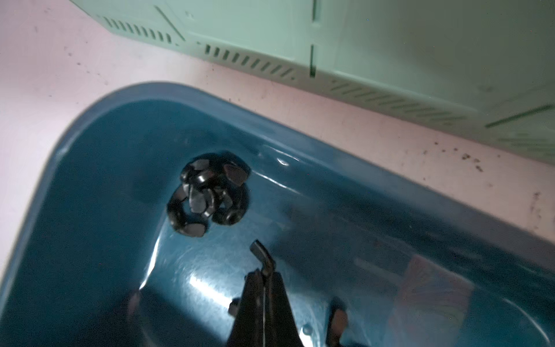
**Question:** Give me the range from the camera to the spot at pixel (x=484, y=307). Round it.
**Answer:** 10 cm

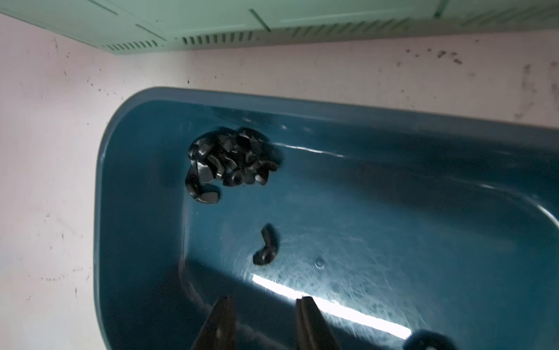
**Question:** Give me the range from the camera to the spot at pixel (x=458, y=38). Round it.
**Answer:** 12 cm

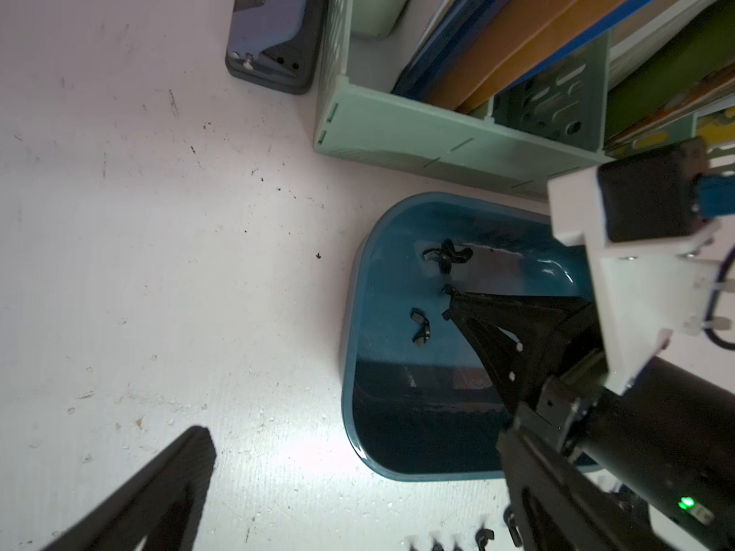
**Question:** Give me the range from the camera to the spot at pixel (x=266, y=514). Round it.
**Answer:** 23 cm

